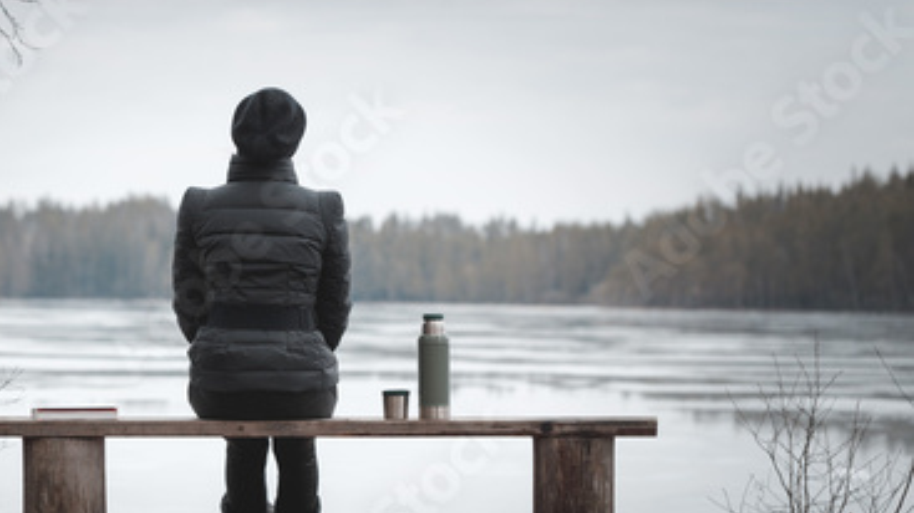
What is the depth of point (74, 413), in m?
6.14
